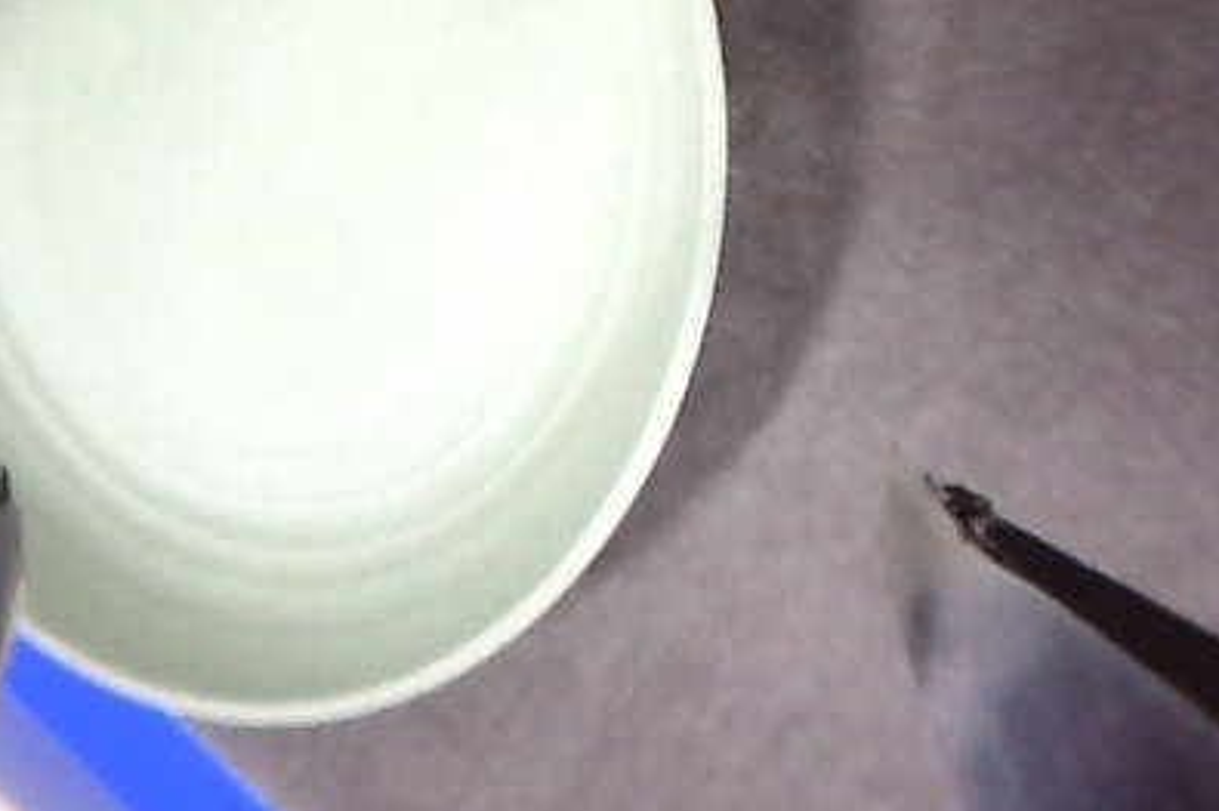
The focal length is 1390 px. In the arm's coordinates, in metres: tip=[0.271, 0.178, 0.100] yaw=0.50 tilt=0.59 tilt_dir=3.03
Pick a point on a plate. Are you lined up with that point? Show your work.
Plate: at (254, 75)
Going straight down, the gripper lands at: (688, 410)
Gap right in the picture: about -0.091 m
Gap up in the picture: about 0.051 m
Picture right, in the arm's axes = (cos(yaw), sin(yaw)) = (cos(0.50), sin(0.50)) = (0.878, 0.479)
Picture up, in the arm's axes = (-sin(yaw), cos(yaw)) = (-0.479, 0.878)
Move = gap right * picture right + gap up * picture up = -0.091 * (0.878, 0.479) + 0.051 * (-0.479, 0.878) = (-0.104, 0.001) m
Goal = tip + move = (0.271, 0.178) + (-0.104, 0.001) = (0.167, 0.179) m
Length of the move = sqrt((-0.104)^2 + 0.001^2) = 0.104 m
Lined up (within 0.02 m)? 0.104 >= 0.02, so no
